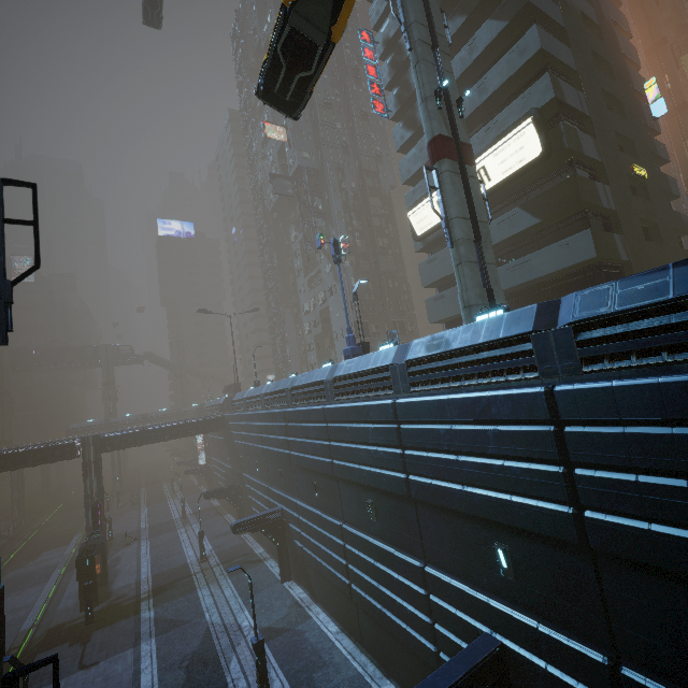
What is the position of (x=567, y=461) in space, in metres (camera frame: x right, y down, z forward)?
(5.28, 2.79, 8.14)

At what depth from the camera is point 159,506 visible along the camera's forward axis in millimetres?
50438

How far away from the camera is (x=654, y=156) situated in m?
25.9

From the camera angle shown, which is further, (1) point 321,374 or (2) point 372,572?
(1) point 321,374

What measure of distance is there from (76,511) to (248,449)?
171 feet

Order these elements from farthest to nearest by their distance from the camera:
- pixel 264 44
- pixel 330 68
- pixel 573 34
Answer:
pixel 264 44, pixel 330 68, pixel 573 34

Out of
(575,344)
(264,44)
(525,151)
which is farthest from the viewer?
(264,44)

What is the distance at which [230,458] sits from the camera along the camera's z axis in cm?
3988

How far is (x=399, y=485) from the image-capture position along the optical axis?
13266mm

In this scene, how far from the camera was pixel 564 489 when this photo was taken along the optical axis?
8023 millimetres

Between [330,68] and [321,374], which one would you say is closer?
[321,374]

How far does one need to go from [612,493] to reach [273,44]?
14.2 metres

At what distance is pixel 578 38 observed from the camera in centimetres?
2194

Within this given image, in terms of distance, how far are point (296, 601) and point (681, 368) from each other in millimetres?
23884

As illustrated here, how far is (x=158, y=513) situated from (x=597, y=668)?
5263 centimetres

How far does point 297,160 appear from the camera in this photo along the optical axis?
44.7 metres

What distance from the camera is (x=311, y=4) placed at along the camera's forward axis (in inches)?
349

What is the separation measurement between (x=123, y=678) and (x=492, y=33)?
136ft

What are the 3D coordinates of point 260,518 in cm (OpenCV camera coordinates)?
(-582, 1221, 2405)

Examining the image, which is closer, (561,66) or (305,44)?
(305,44)

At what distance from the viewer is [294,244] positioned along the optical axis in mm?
54656

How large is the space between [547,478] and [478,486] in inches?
89.2

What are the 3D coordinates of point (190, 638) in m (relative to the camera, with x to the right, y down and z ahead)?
(-8.82, 16.93, 19.81)
